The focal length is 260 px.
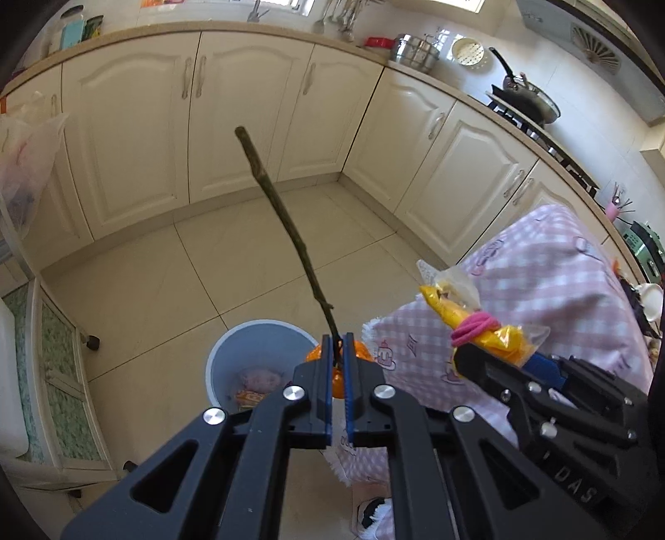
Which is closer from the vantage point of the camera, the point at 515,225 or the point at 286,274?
the point at 515,225

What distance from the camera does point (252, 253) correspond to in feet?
3.06

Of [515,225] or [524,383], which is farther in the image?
[515,225]

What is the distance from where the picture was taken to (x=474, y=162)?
84.7 centimetres

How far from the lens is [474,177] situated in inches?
34.47

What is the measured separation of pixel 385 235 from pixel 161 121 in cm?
109.5

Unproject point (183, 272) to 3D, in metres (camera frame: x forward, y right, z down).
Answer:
(0.787, -0.528, -0.021)

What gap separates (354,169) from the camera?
1.32 m

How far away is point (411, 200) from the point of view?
1.15 metres

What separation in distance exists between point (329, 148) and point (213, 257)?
2.538 feet

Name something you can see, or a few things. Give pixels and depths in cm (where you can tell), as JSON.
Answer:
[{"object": "pale blue trash bin", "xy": [257, 328], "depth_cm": 50.4}, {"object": "small orange fruit", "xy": [361, 353]}, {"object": "thin brown twig", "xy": [286, 224]}, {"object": "hanging plastic bag", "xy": [24, 166]}, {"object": "wheeled rack", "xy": [54, 374]}]

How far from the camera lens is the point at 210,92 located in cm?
57.8

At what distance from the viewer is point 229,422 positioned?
65 mm

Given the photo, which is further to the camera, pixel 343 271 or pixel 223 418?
pixel 343 271

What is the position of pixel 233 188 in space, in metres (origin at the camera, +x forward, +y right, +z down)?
(0.982, -0.431, -0.383)

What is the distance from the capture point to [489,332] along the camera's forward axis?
11.6cm

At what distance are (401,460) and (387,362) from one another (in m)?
0.38

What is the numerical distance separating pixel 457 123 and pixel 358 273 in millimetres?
766
